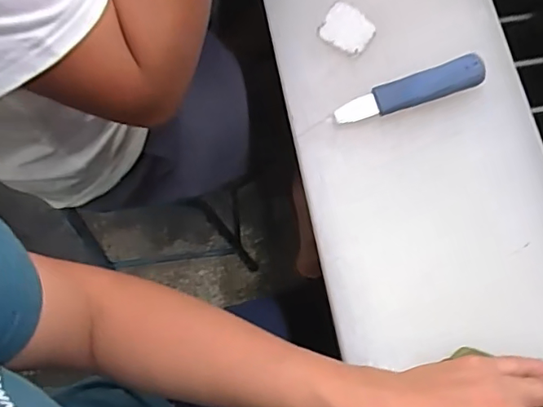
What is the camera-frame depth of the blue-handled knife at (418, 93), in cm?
52.1
